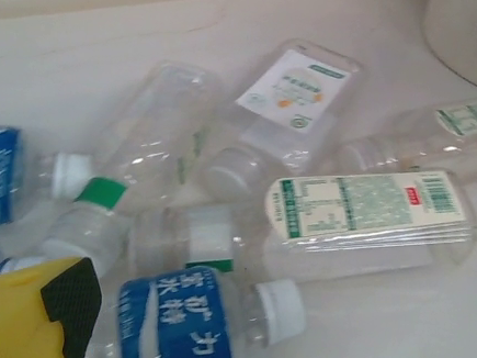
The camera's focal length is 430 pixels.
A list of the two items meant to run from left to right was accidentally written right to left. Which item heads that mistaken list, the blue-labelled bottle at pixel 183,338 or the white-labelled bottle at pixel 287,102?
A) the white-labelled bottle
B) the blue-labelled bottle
A) the white-labelled bottle
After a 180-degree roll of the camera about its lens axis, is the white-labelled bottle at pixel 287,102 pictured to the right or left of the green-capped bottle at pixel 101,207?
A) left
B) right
A) left
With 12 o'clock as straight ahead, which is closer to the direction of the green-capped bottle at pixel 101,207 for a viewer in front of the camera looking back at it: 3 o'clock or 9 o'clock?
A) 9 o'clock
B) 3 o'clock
B) 3 o'clock
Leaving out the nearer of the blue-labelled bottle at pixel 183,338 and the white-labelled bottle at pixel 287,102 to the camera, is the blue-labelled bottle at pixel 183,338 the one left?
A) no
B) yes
A) no
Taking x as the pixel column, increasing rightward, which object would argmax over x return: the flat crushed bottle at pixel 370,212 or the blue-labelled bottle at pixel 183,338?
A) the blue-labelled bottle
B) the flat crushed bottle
B) the flat crushed bottle
